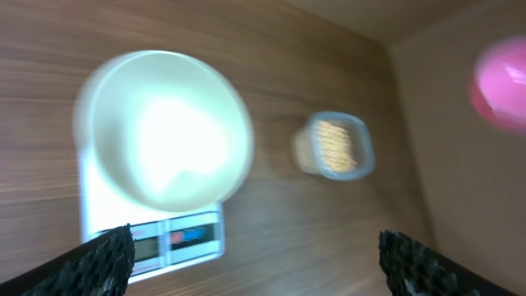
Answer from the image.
### Suppose a hand presses on the camera-view left side of the display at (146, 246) and shoves it sideways; will the display go away from the gripper or toward the gripper?
(a) toward the gripper (b) away from the gripper
a

### To separate the display from the gripper, is it good advice to move the display toward the camera image's left?
(a) yes (b) no
a

### If a spotlight crossed the photo starting at the right edge, would it light the scale at (179, 238) after or before lighting the centre?
(a) before (b) after
b

